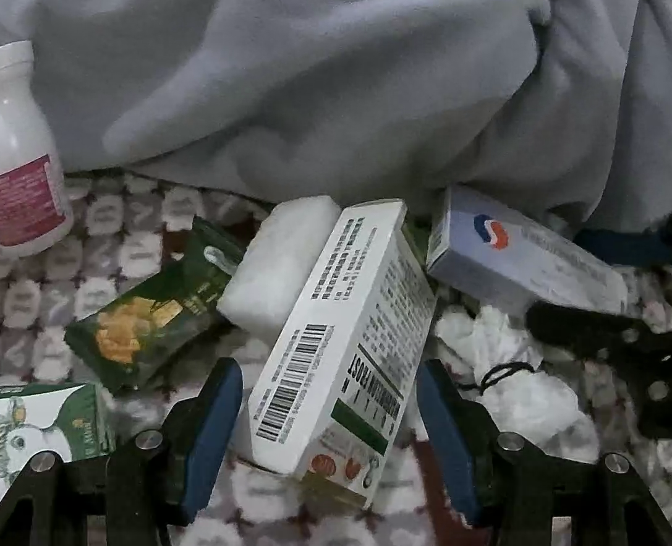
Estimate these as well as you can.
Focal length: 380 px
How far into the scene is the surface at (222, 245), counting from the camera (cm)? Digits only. 16.5
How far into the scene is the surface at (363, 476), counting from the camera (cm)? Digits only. 11.1
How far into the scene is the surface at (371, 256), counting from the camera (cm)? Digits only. 12.7
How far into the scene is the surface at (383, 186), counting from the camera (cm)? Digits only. 16.0
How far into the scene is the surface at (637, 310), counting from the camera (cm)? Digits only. 17.9
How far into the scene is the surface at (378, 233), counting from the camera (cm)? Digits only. 13.3
